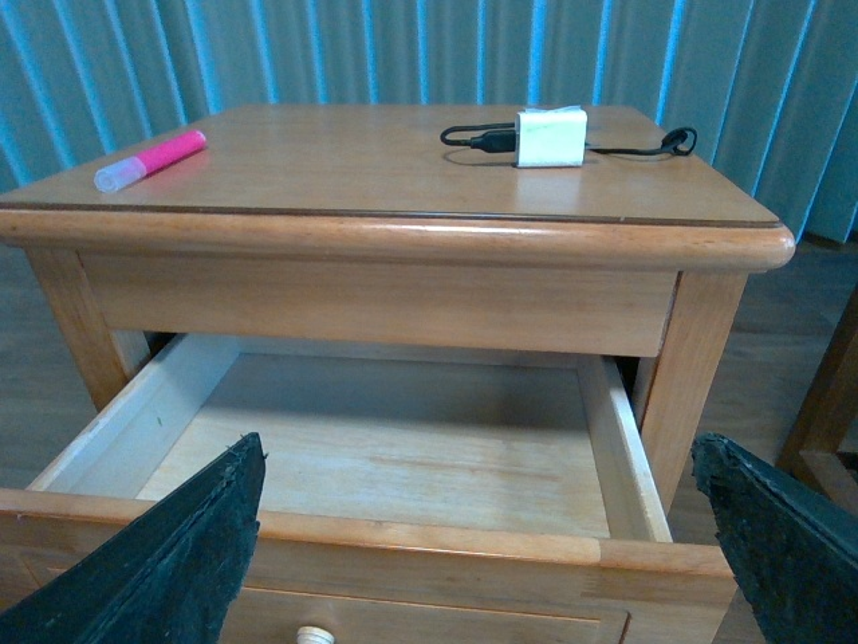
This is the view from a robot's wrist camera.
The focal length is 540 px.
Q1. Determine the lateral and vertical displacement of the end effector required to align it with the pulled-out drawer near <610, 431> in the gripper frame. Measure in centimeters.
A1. 11.6 cm right and 17.6 cm down

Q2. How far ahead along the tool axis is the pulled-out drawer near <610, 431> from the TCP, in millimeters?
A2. about 207 mm

